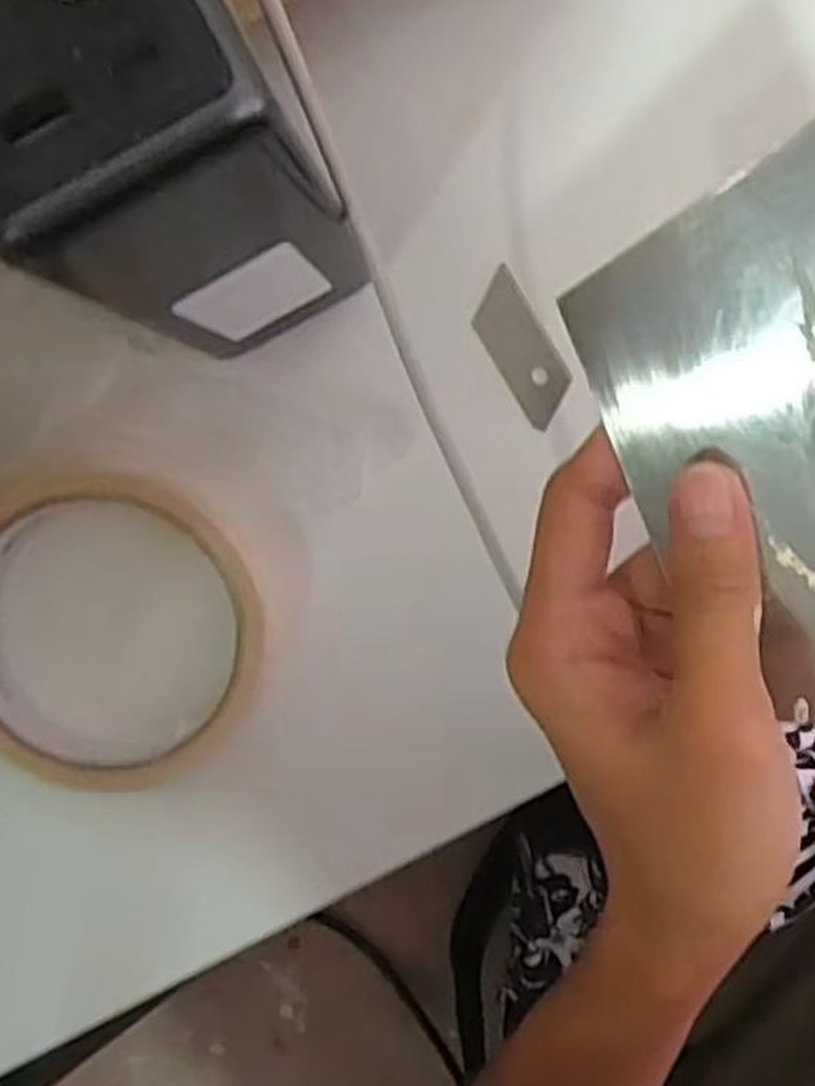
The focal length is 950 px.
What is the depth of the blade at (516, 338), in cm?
28.4
